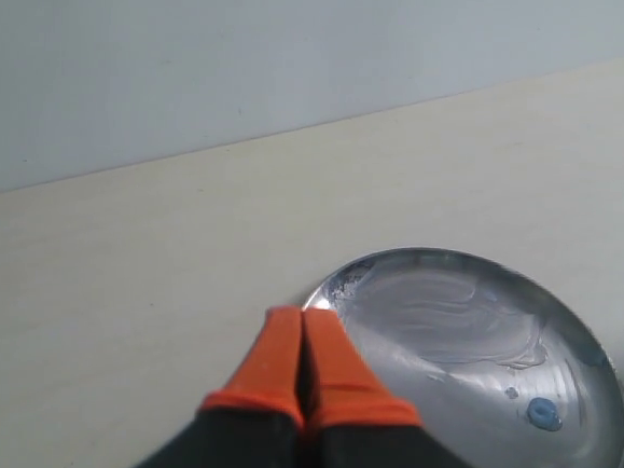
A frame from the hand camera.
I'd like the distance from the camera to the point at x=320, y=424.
81 millimeters
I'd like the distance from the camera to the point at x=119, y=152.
622 millimeters
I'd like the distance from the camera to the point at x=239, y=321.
472 millimeters
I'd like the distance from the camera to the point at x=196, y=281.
505 millimeters
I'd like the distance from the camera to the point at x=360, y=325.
471 millimeters
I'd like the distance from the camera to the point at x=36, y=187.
603 millimeters
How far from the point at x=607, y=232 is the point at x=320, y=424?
578 millimeters
